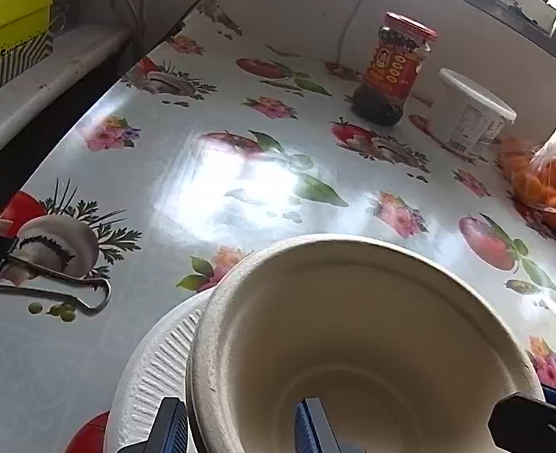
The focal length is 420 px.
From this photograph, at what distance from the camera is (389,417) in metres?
0.164

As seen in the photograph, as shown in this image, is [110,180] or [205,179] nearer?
[110,180]

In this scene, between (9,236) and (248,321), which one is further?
(9,236)

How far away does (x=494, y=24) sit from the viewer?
56.0cm

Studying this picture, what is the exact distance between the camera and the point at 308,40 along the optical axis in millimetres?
614

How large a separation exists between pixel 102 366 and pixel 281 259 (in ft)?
0.323

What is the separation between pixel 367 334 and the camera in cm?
17.2

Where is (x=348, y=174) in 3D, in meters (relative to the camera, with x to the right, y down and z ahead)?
(0.062, -0.048, 0.371)

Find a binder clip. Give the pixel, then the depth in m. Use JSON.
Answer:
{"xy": [14, 275], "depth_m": 0.193}

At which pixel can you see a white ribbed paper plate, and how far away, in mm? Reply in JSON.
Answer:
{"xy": [143, 392], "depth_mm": 138}

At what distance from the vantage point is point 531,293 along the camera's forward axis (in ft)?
1.099

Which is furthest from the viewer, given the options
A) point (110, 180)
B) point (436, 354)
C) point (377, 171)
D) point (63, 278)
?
point (377, 171)

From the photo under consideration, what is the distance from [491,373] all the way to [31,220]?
260mm

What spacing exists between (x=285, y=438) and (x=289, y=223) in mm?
168

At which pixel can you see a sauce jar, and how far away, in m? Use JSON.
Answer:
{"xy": [393, 71], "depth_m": 0.458}

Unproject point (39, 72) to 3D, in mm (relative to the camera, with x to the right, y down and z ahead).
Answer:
(-258, -187, 397)

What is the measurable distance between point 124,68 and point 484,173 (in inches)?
21.39

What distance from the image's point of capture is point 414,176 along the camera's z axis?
415 mm

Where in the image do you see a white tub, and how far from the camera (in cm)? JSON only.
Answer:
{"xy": [468, 112], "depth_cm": 48.7}

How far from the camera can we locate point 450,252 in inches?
13.06

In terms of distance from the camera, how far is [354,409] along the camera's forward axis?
16.4 cm
